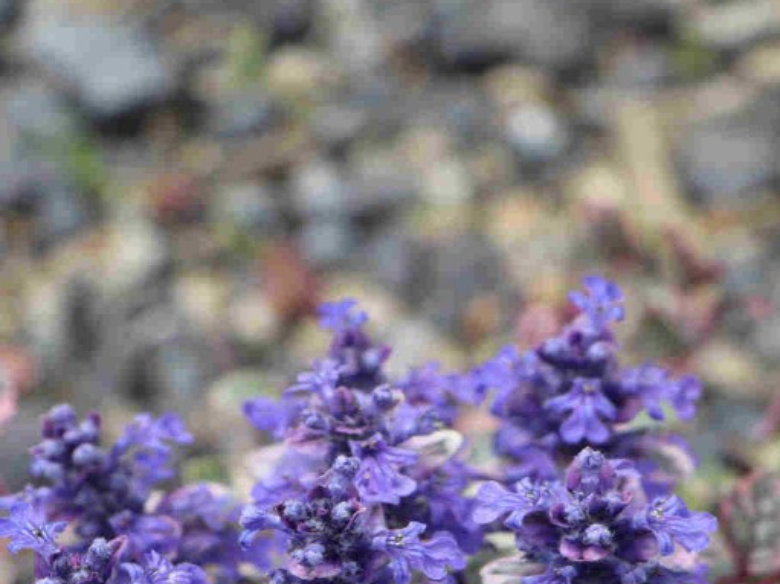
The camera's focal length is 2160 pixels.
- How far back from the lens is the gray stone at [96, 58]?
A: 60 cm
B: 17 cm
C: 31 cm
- A
